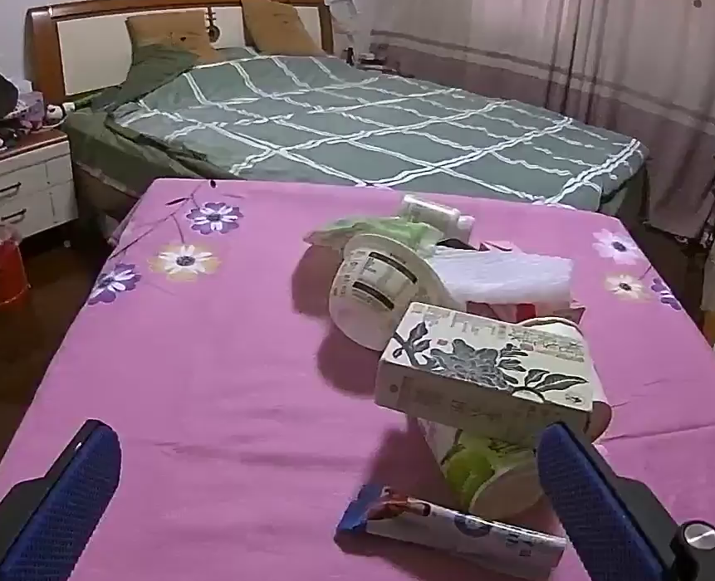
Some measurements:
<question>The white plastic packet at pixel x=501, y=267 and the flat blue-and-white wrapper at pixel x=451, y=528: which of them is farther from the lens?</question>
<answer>the white plastic packet</answer>
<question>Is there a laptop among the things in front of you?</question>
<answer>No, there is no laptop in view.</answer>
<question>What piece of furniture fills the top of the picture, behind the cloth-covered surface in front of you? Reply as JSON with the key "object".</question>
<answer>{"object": "bed"}</answer>
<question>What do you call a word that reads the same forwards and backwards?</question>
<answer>A word that reads the same in both directions is called a palindrome.</answer>
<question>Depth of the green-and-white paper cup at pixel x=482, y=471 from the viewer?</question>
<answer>25.9 centimeters</answer>
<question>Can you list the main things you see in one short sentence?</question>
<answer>I see a bed with pillows, curtains, a nightstand, and a pink flowered cloth holding a printed box, cups, a white bottle and some wrappers.</answer>
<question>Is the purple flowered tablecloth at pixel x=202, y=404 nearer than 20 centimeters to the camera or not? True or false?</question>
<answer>false</answer>
